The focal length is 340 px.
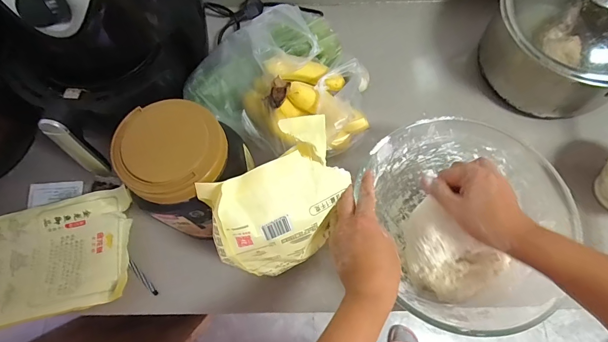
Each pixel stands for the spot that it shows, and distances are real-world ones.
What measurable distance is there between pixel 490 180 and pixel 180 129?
338mm

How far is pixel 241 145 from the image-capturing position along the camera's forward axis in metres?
0.413

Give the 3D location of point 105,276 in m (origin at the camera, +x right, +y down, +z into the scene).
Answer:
(-0.277, 0.147, 0.478)

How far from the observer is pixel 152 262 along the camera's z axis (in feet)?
1.673

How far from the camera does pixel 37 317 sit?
469mm

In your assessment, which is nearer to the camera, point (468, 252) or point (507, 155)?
point (468, 252)

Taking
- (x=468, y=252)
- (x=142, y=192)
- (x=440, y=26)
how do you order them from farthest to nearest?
(x=440, y=26) > (x=468, y=252) > (x=142, y=192)

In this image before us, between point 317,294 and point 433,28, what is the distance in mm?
558

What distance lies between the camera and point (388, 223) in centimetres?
52.5

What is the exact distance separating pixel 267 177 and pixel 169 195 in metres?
0.101

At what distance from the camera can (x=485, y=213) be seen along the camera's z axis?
358mm

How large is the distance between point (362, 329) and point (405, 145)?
26.7 cm

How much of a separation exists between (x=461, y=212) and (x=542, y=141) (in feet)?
1.085

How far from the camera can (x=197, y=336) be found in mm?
1150

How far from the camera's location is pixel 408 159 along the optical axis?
1.680 ft

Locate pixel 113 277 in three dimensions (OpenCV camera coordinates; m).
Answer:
(-0.268, 0.150, 0.479)

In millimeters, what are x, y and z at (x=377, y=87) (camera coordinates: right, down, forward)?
(151, -171, 703)

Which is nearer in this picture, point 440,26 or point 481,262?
point 481,262

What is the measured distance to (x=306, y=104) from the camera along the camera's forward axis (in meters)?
0.505

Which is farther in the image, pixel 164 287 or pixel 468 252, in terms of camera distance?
pixel 164 287

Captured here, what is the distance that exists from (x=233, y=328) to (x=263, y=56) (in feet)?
3.329

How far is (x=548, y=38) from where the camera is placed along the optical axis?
0.591 meters

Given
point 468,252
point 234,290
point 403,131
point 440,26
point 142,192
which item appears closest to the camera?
point 142,192
